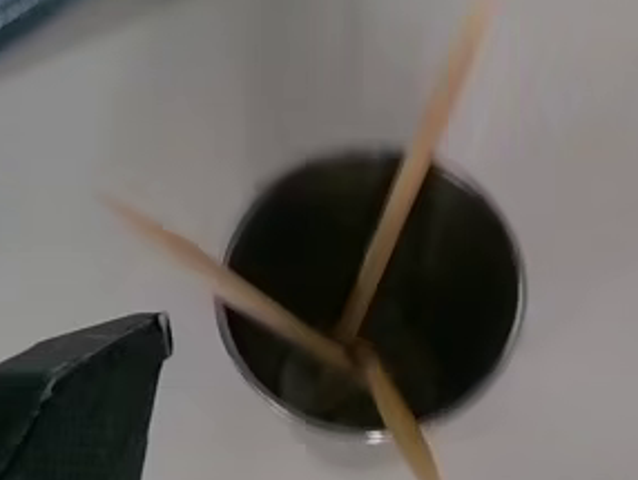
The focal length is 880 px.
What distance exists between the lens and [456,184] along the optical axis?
7.71 inches

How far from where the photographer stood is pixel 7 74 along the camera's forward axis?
1.034 feet

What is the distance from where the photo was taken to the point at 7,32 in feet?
1.058

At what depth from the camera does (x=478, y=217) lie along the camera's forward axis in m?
0.198

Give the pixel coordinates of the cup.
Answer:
[375,289]

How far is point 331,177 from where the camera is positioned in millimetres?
197

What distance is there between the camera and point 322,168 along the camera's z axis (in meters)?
0.195
